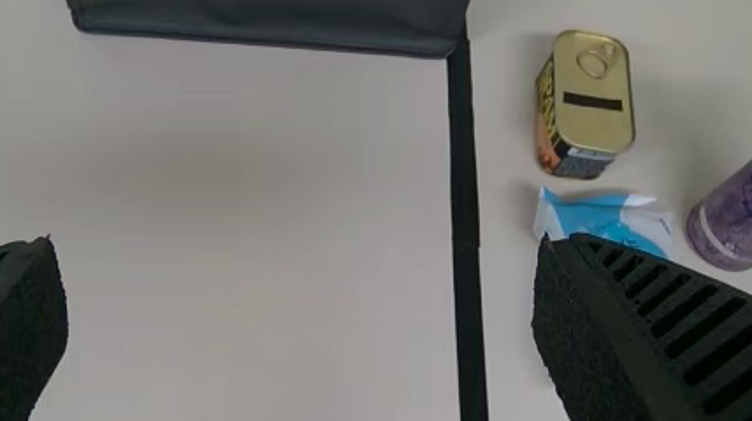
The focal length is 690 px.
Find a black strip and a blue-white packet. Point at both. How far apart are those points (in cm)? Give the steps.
Black strip: at (462, 149), depth ≈ 50.5 cm
Blue-white packet: at (626, 220), depth ≈ 43.6 cm
Gap in the image plane ≈ 10.5 cm
Depth gap = 50.5 - 43.6 = 6.9 cm
Total distance = sqrt(gap in the image plane^2 + depth gap^2) = sqrt(10.5^2 + 6.9^2) = 12.6 cm
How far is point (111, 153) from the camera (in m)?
0.482
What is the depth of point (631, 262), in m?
0.102
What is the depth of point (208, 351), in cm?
42.9
